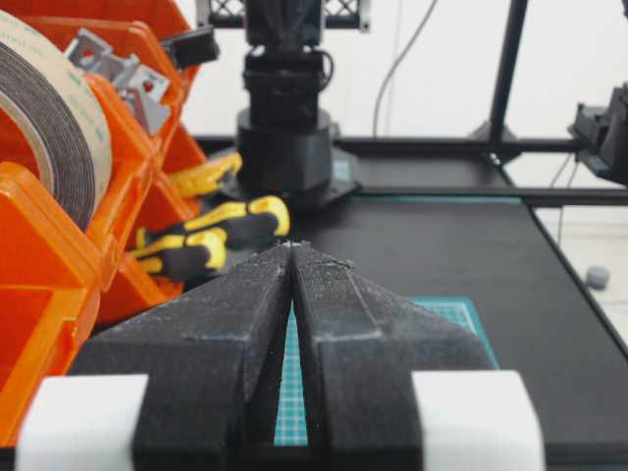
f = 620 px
extra depth of the point at (505, 78) over the point at (392, 277): 28.7 centimetres
extra depth of the point at (419, 272) over the point at (591, 404): 16.6 centimetres
extra depth of the point at (445, 47) over the point at (549, 273): 133.2 centimetres
the point at (329, 212) distance from viewpoint: 78.6 centimetres
Euclidean distance the point at (329, 212) to the point at (419, 272): 15.9 centimetres
